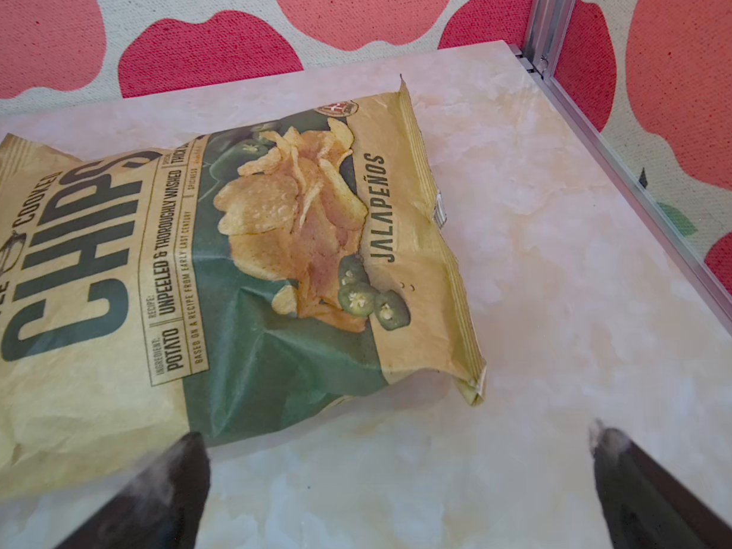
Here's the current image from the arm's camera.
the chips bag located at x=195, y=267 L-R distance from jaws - Left: 90 mm.
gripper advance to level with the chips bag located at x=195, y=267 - 88 mm.
